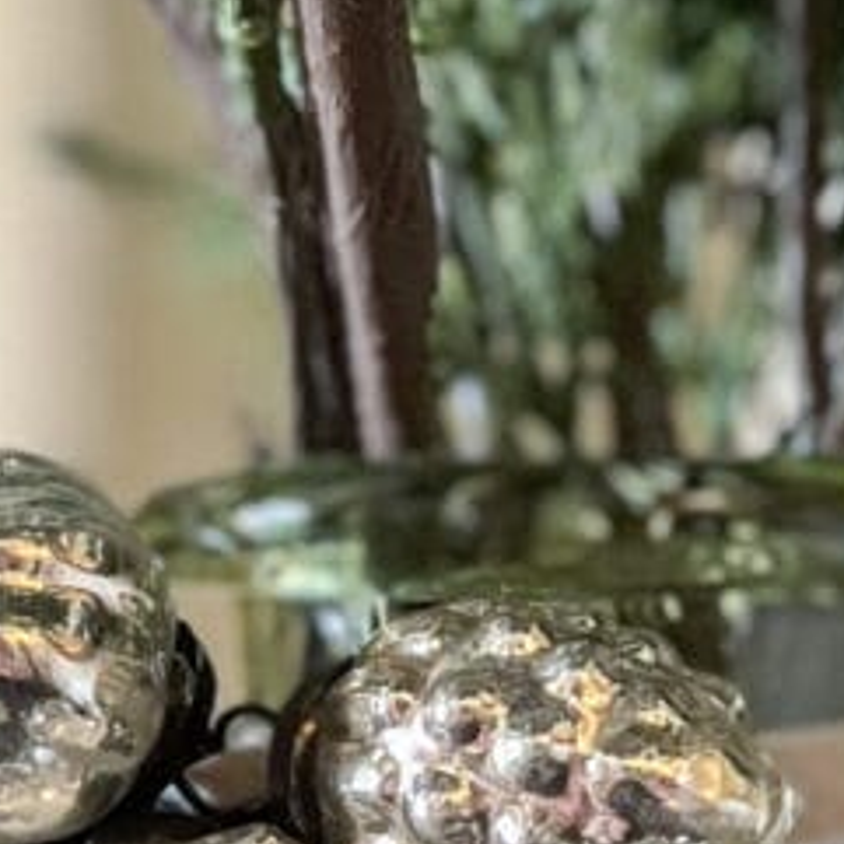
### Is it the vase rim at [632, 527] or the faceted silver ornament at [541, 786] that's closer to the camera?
The faceted silver ornament.

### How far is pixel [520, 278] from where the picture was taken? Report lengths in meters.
Roughly 0.447 m.

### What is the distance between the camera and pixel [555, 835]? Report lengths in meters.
Roughly 0.329 m.

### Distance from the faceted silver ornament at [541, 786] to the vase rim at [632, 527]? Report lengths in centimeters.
Roughly 7.8 cm.

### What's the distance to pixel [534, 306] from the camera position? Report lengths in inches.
Roughly 17.6 in.

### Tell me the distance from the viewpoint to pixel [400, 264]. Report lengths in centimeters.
Roughly 36.5 cm.

